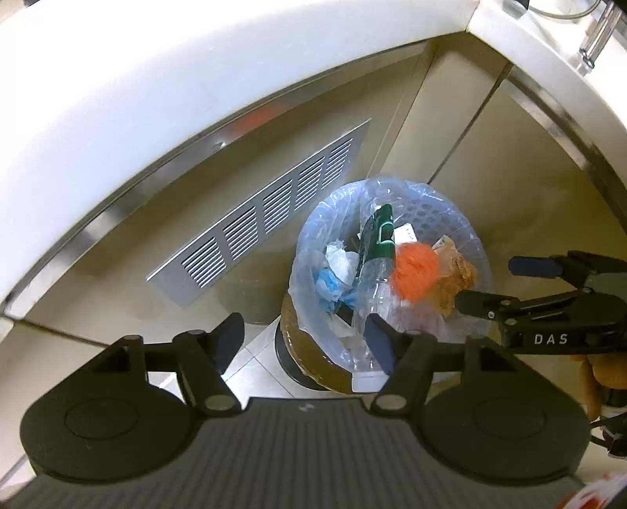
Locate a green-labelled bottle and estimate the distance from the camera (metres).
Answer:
(377,235), 0.290 metres

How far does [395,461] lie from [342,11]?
143 millimetres

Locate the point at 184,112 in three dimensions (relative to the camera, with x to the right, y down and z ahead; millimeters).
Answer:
(-38, -44, 80)

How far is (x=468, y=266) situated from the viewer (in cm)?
30.9

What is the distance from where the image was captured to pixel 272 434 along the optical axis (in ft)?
0.166

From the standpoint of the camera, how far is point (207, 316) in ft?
1.012

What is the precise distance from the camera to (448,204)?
0.341 meters

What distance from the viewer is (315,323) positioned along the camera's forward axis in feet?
0.908

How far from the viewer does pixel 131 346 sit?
0.267 feet

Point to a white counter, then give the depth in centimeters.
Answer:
(157, 79), 6.5 centimeters

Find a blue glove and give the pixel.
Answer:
[327,284]

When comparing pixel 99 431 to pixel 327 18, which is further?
pixel 327 18

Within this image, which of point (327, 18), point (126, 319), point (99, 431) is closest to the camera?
point (99, 431)

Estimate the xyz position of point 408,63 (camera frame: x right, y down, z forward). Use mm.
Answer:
(91, -165, 209)

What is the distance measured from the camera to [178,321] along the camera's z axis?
0.847 ft

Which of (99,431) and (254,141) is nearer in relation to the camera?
(99,431)

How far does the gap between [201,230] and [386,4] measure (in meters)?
0.172

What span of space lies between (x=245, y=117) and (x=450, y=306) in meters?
0.283

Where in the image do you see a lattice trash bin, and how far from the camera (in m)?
[451, 211], 0.340 m

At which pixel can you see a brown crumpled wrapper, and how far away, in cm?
(457,278), 29.6 cm

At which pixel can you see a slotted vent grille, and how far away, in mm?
[267,211], 236 mm

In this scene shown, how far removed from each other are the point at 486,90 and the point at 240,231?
0.274 meters

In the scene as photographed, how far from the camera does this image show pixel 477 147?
27.3cm
